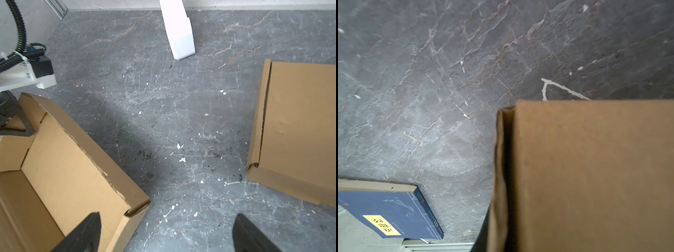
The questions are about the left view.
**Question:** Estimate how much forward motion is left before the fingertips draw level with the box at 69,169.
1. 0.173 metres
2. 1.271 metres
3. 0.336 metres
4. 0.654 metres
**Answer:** 1

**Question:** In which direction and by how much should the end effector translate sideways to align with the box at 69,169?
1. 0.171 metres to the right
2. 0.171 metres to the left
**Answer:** 2

